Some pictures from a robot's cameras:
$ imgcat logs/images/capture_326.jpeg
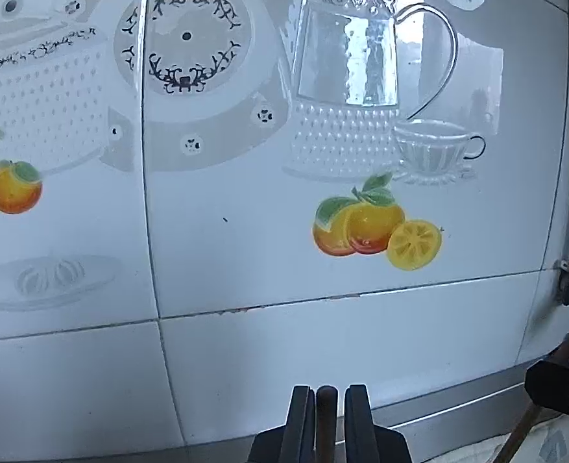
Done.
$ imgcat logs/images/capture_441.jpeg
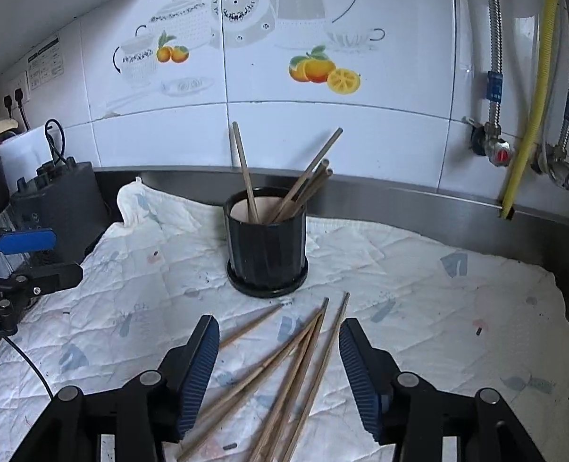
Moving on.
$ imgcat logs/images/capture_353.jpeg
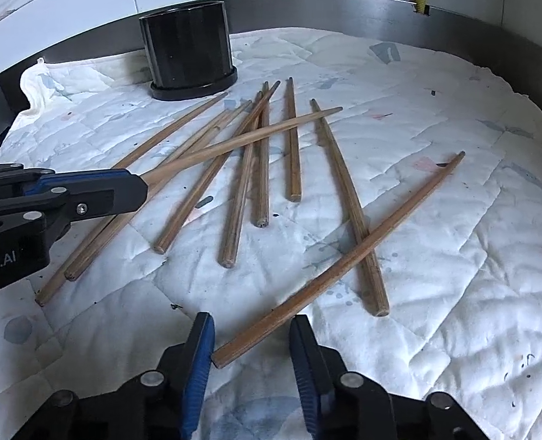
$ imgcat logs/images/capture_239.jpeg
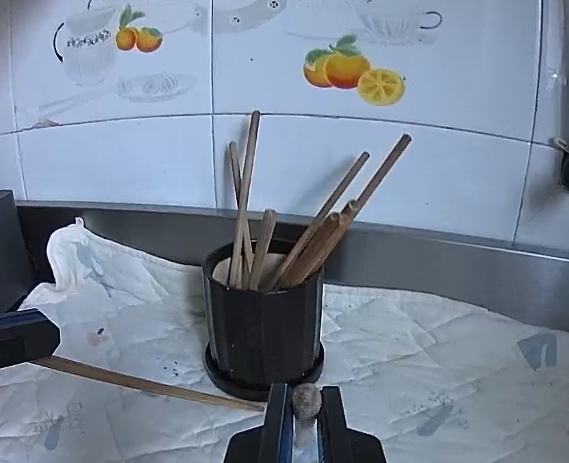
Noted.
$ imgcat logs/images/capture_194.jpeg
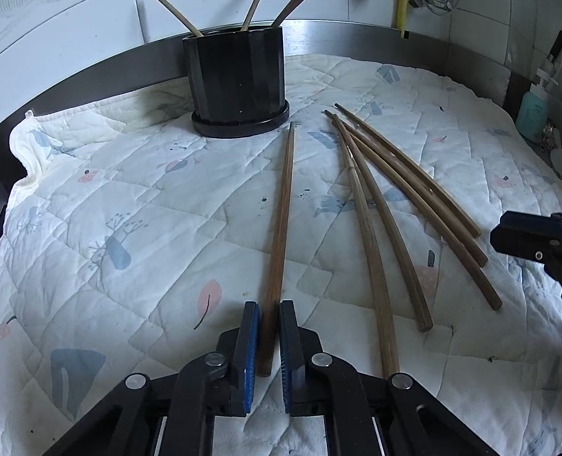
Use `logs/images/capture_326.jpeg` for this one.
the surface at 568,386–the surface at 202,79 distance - 8.7 inches
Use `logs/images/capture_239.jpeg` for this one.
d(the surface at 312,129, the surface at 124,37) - 10.0 inches
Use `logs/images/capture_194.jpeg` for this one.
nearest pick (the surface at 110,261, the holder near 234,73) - the surface at 110,261
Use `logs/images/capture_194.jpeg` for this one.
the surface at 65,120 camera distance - 9.4 inches
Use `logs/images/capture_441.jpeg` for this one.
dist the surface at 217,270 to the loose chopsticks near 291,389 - 8.6 inches
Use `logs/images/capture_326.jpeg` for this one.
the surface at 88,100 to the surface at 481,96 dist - 10.1 inches
